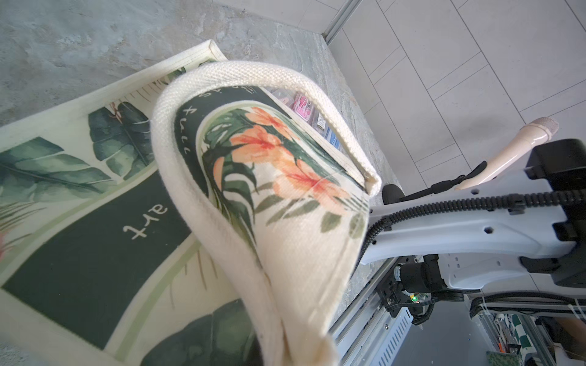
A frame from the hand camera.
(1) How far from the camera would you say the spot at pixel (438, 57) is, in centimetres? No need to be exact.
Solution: 62 cm.
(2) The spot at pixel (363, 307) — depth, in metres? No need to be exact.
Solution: 0.42 m.
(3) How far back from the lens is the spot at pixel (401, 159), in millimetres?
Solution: 762 mm.
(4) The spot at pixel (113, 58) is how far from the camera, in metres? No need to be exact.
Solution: 0.31 m.
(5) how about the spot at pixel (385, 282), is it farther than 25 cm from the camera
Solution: Yes.
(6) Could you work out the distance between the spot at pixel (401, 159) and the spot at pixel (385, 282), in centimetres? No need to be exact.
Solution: 48 cm.
